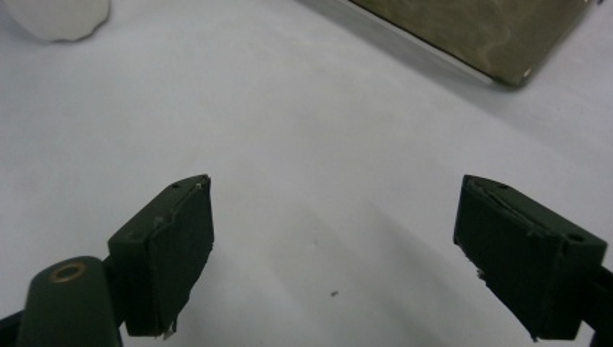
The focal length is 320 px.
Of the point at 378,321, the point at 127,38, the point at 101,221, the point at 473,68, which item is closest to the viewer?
the point at 378,321

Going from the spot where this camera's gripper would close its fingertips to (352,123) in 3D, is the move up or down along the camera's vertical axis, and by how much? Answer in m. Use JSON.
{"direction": "up", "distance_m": 0.031}

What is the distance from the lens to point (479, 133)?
14.8cm

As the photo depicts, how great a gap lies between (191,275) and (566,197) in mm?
149

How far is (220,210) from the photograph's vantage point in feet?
0.440

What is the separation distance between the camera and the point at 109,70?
17.7 centimetres

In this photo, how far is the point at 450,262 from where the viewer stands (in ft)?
0.395

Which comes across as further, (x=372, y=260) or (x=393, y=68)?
(x=393, y=68)

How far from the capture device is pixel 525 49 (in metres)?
0.140

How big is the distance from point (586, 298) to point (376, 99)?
0.389 feet

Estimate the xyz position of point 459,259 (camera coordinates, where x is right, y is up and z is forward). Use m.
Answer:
(0.059, -0.033, 0.121)

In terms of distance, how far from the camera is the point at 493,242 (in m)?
0.076

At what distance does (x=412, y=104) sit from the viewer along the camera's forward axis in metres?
0.158

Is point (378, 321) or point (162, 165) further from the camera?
point (162, 165)

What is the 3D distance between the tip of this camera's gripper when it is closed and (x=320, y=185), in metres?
0.026

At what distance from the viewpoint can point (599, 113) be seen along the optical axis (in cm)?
15.2

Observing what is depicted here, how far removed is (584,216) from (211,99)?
0.579ft

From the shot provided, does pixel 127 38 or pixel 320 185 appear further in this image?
pixel 127 38

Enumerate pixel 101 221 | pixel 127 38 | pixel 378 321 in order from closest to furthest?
pixel 378 321
pixel 101 221
pixel 127 38

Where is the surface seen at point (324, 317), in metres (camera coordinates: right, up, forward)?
(0.007, -0.052, 0.113)

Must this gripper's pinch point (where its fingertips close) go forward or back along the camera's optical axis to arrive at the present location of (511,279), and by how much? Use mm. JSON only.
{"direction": "back", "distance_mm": 41}

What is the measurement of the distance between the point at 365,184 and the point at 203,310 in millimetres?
81

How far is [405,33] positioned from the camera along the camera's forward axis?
18.0cm

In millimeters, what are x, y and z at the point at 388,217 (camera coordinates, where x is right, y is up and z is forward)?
(34, -18, 130)

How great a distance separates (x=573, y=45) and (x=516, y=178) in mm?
101

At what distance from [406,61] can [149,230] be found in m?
0.158

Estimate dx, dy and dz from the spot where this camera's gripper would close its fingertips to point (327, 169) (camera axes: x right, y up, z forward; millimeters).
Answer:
(1, 8, 29)
